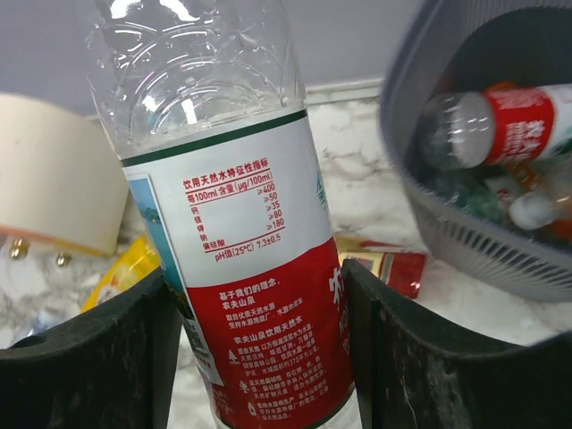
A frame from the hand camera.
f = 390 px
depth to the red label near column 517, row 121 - 0.303 meters
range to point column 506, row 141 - 0.308 meters
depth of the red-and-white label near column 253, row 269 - 0.103 meters
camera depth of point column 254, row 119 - 0.098 meters
